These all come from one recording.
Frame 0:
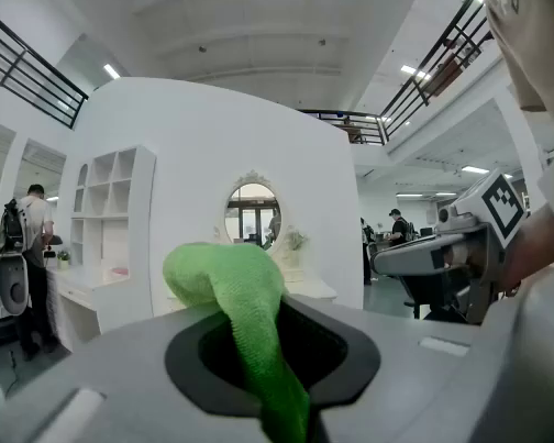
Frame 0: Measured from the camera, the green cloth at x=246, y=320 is 0.08 metres away.
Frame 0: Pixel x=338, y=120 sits 3.49 metres from the camera.
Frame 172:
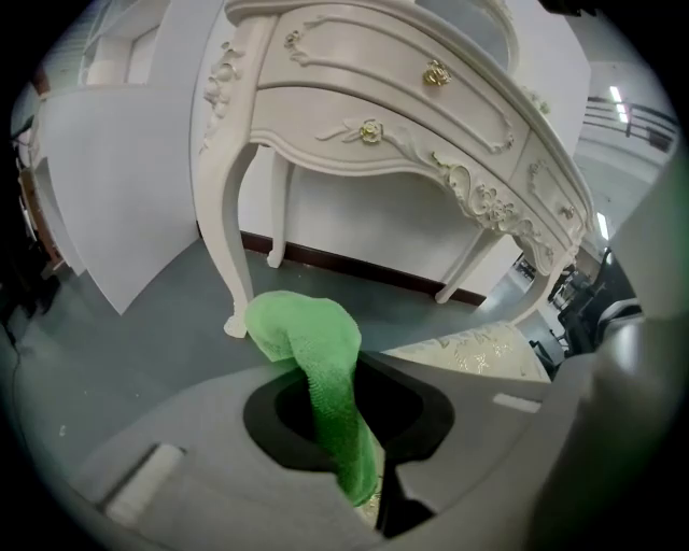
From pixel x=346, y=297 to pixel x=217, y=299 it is 0.57 metres.
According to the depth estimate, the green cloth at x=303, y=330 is 0.08 metres from the camera.
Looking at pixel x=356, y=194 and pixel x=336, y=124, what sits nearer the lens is pixel x=336, y=124.
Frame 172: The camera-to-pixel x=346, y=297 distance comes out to 0.77 metres.
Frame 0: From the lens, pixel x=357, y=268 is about 1.37 metres away.
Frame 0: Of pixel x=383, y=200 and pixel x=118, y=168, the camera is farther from pixel x=383, y=200.
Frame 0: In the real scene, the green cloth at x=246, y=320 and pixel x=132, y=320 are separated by 1.69 metres, point to point.
